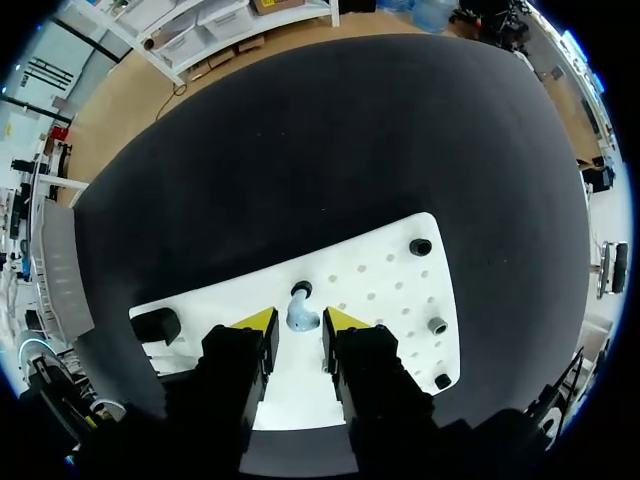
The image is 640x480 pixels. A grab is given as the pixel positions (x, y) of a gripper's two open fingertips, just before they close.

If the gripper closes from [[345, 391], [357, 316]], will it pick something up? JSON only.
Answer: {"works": false, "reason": "misses"}

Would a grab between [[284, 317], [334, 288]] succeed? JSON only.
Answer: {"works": true}

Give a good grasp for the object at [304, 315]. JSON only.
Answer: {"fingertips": [[280, 314], [329, 281]]}

